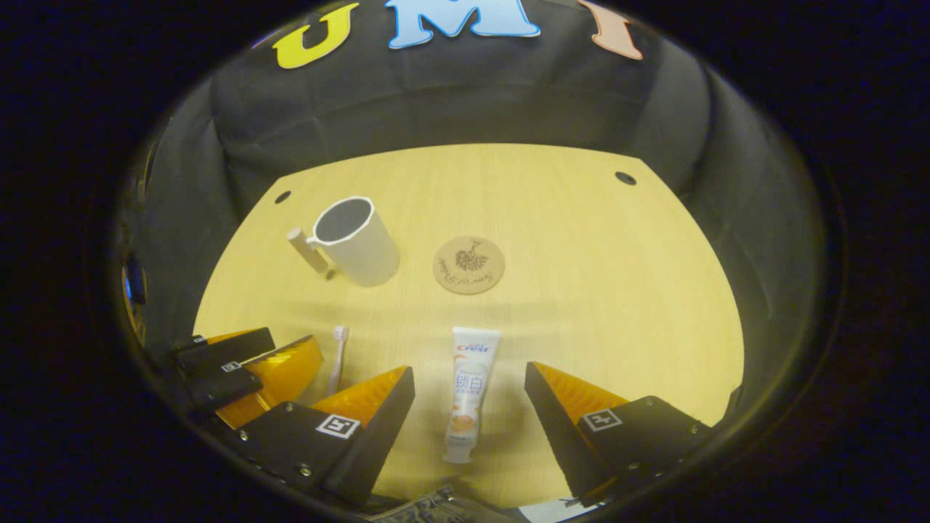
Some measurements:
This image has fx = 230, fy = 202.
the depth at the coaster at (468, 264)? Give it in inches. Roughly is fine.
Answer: The camera is 12 inches from the coaster at (468, 264).
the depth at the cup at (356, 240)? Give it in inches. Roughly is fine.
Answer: The camera is 8 inches from the cup at (356, 240).
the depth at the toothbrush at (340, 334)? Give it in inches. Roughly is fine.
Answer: The camera is 9 inches from the toothbrush at (340, 334).
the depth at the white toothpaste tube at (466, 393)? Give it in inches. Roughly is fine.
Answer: The camera is 7 inches from the white toothpaste tube at (466, 393).
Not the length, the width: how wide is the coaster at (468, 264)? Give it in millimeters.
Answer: About 90 millimeters across.
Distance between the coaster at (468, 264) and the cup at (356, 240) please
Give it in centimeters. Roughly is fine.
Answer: approx 14 centimeters
